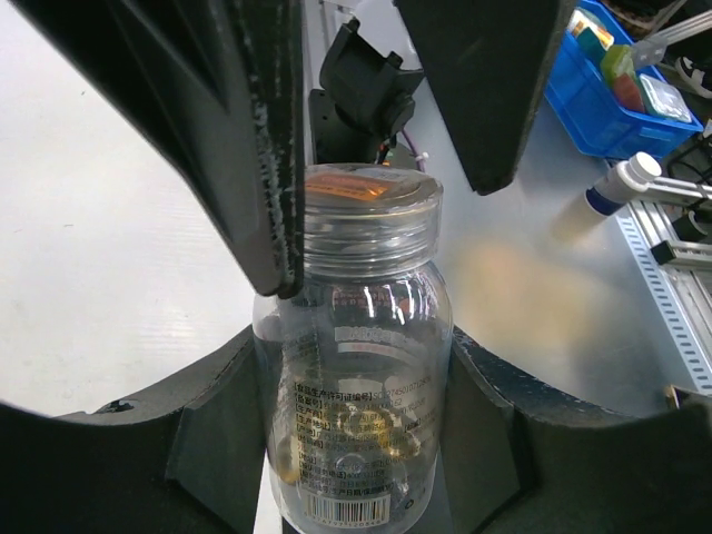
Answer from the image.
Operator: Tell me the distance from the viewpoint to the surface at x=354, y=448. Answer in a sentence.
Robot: The depth is 103 mm.
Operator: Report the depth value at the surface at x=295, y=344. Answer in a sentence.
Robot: It's 100 mm away.
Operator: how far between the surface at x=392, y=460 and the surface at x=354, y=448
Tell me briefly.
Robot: Estimated: 10 mm.
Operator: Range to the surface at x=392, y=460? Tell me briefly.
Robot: 106 mm or so.
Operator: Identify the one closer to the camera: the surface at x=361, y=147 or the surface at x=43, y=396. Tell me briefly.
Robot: The surface at x=43, y=396, by the look of it.
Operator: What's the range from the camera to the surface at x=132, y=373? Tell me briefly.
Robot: Close to 316 mm.
